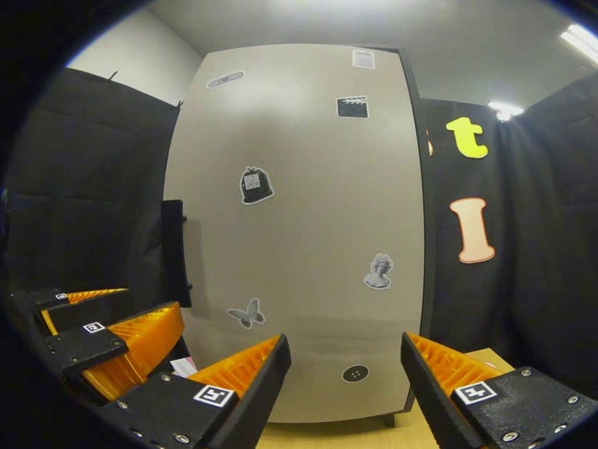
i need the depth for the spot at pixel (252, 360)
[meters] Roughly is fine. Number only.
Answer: 0.11
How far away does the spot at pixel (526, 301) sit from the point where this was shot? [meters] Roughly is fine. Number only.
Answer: 0.52
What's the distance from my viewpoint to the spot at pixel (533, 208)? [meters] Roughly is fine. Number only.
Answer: 0.59
